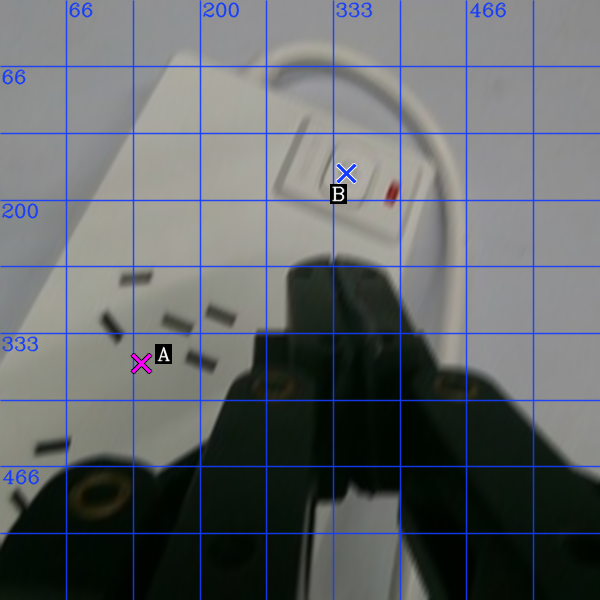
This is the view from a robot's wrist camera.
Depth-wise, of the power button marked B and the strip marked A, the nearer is the strip.
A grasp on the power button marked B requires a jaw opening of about 1.3 cm.
